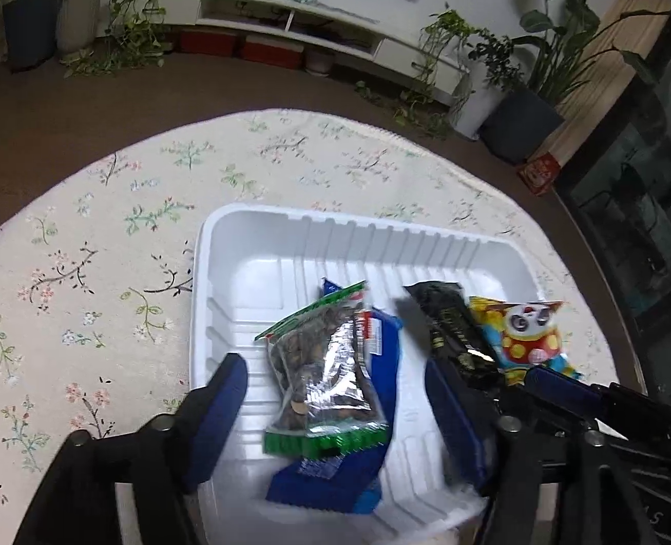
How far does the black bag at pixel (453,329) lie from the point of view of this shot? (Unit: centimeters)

19.3 centimeters

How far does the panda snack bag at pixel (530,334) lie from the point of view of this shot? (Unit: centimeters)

18.7 centimeters

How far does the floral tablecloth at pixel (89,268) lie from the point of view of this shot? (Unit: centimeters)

15.7 centimeters

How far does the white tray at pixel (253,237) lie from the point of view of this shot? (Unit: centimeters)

20.0 centimeters

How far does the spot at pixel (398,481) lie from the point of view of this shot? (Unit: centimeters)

15.2 centimeters

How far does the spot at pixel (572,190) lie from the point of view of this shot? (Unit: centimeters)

200.0 centimeters

